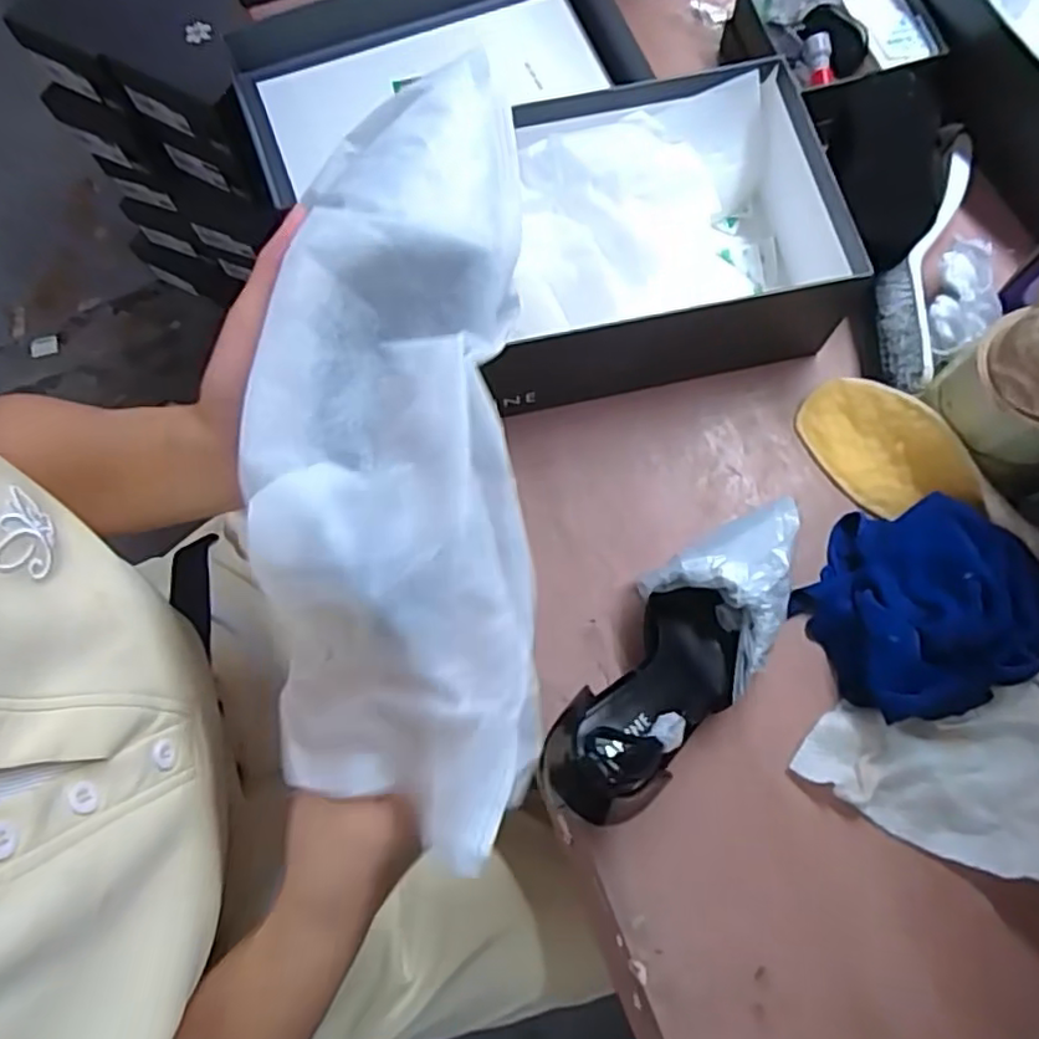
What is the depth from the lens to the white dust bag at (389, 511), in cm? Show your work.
Edges: (430, 71), (461, 874)
Actual size parallel to the image plane ≈ 31.1 cm
Apparent size = √((461 − 430)² + (874 − 71)²) = 804 px
Focal length ≈ 730 px
Depth = focal length × actual size / apparent size = 730 × 31.1 / 804 = 28.2 cm
